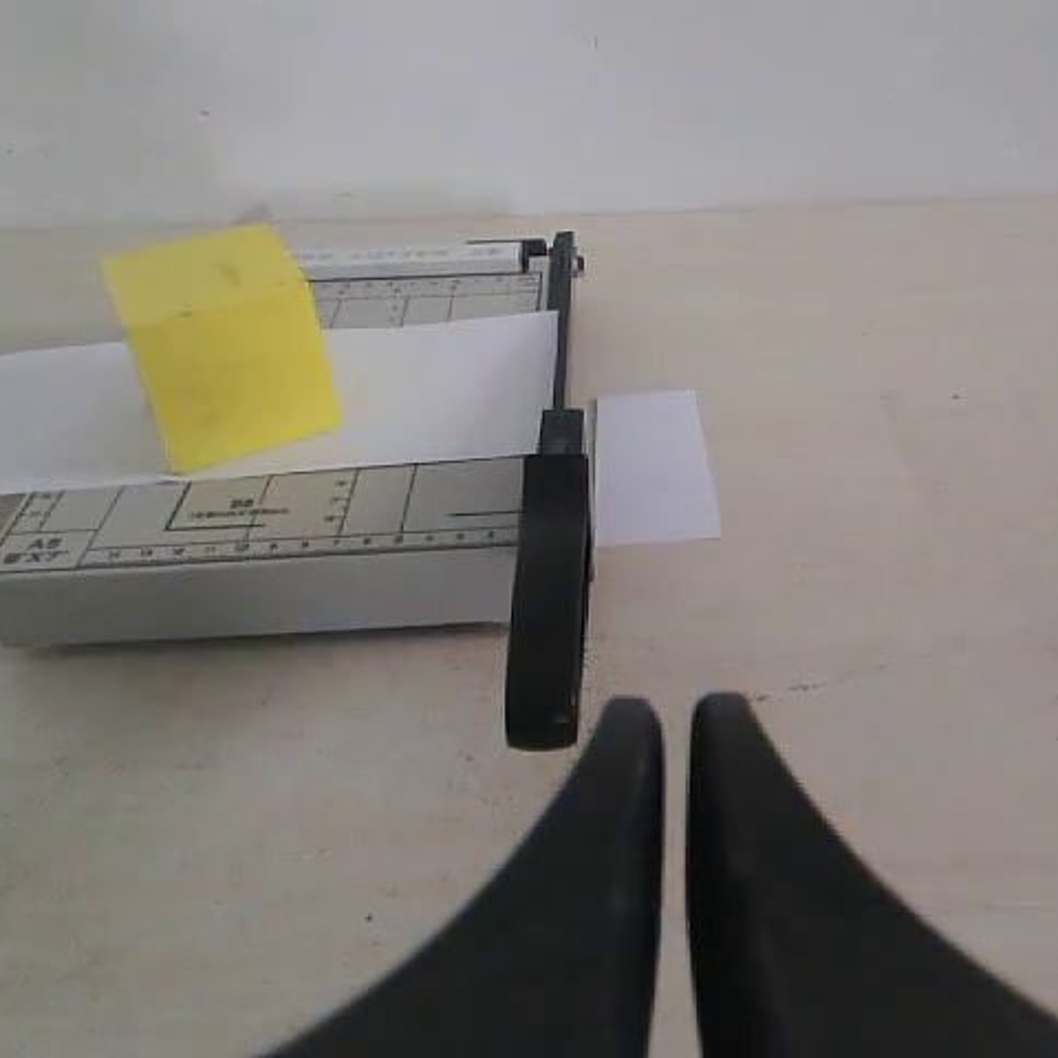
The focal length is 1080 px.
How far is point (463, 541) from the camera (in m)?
0.352
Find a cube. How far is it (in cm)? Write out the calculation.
Position in the image: (219, 344)
Opposite edges: (193, 236), (256, 452)
Apparent span = √((256 − 193)² + (452 − 236)²) = 225 px
Real span ≈ 8.1 cm
Distance = focal length × real span / apparent span = 1080 × 8.1 / 225 = 38.9 cm
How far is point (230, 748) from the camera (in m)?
0.334
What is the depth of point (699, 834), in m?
0.103
